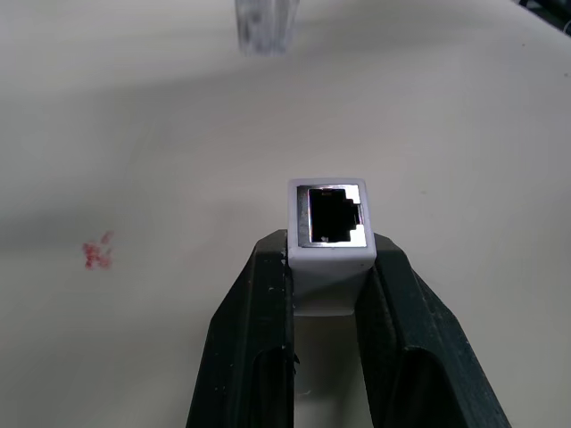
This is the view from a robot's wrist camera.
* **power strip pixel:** not found
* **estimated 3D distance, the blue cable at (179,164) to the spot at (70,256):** blue cable not visible
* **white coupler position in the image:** (332,242)
